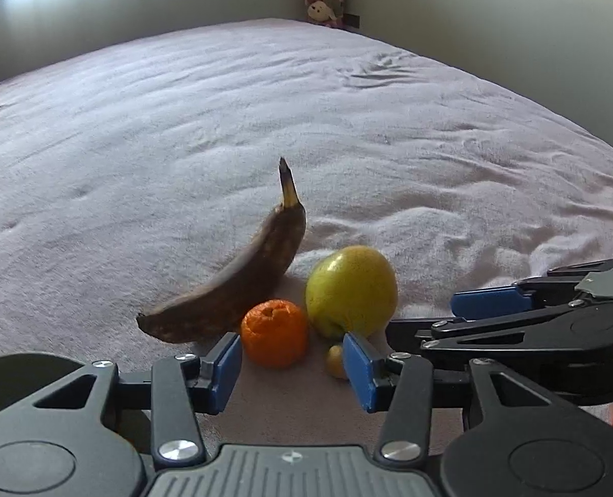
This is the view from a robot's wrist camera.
* **3D distance between the point at (518, 385) and the point at (510, 18):** 184.6 cm.
* **measured depth of the point at (510, 18):** 129.7 cm.
* **the point at (92, 220) or the point at (466, 347) farther away:** The point at (92, 220).
* **the point at (139, 237) camera distance:** 34.3 cm.
* **the point at (518, 385) distance to camera:** 7.9 cm.
